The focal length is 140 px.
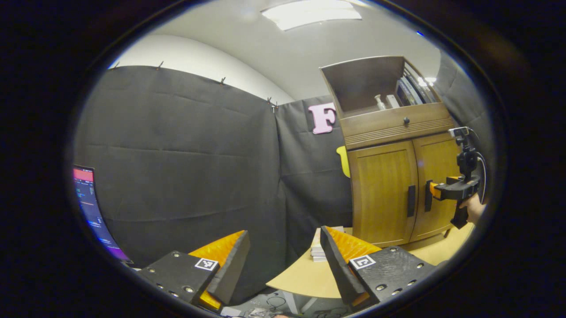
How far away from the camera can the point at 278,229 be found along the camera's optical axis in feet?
4.008

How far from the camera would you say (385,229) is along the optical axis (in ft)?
1.582

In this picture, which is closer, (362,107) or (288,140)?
(362,107)

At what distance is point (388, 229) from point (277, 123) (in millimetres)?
1564

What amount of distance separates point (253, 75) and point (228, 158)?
2175 mm

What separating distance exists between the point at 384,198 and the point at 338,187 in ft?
2.489

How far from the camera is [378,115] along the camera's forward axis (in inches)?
21.23

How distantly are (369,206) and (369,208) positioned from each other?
0.010 metres

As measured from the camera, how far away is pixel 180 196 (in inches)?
26.37

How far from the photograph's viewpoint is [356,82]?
84.9 centimetres

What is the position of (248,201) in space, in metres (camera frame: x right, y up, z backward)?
(-0.270, -0.367, -1.065)

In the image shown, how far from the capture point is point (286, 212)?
142.2 centimetres

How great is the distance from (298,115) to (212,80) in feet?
3.355

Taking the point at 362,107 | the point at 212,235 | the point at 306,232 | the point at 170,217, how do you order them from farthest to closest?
the point at 306,232, the point at 362,107, the point at 212,235, the point at 170,217

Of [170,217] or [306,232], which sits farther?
[306,232]

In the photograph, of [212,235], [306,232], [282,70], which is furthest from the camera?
[282,70]

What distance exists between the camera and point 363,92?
0.942 metres

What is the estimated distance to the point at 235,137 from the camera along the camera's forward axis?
1.133m

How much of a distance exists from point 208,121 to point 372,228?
130.9 cm

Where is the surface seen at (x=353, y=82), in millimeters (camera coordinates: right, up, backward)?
(569, 710, -849)

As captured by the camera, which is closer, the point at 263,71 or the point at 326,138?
the point at 326,138

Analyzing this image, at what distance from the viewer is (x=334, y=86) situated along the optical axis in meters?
0.941

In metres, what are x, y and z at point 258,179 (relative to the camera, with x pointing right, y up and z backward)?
(-0.203, -0.178, -1.217)
